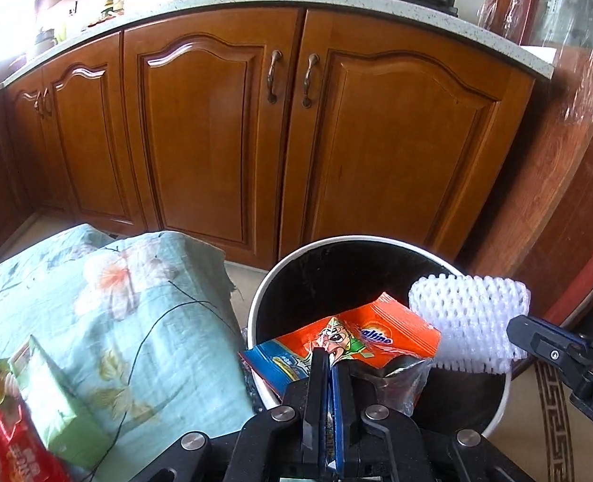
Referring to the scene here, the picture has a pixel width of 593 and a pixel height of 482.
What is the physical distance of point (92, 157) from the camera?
0.748 metres

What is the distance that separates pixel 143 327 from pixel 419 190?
22.58 inches

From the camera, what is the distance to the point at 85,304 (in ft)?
0.679

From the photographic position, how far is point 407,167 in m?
0.564

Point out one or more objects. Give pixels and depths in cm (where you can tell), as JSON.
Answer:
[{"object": "red packet", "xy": [26, 472]}, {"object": "light green carton", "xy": [59, 411]}, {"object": "pale green floral cloth", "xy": [135, 298], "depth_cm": 21.8}]

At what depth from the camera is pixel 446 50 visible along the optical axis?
0.394 m

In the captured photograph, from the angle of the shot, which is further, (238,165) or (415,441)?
(238,165)

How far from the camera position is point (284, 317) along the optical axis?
234mm

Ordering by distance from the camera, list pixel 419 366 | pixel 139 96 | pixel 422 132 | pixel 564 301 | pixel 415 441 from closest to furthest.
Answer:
pixel 415 441 < pixel 419 366 < pixel 564 301 < pixel 422 132 < pixel 139 96

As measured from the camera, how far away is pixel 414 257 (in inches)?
10.20

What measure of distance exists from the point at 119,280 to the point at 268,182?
0.482m

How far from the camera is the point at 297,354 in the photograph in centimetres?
12.3

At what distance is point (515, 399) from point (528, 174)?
0.655 metres

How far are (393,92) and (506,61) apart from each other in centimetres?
23.8

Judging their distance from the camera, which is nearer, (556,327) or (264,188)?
(556,327)

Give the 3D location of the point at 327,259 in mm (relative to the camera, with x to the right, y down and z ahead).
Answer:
(28, 17, 257)

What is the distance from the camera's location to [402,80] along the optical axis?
0.460 m

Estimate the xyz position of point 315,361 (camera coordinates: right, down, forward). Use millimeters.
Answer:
(7, 46, 104)
